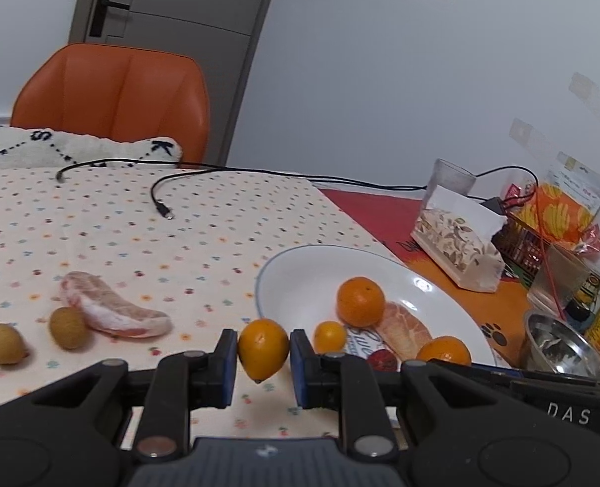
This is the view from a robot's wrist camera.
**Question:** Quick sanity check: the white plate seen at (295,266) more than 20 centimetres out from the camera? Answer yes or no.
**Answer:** Yes

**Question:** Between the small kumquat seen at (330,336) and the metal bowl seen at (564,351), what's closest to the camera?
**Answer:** small kumquat

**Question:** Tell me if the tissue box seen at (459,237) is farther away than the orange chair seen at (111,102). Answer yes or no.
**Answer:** No

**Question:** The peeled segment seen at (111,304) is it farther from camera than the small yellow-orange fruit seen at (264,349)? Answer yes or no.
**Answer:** Yes

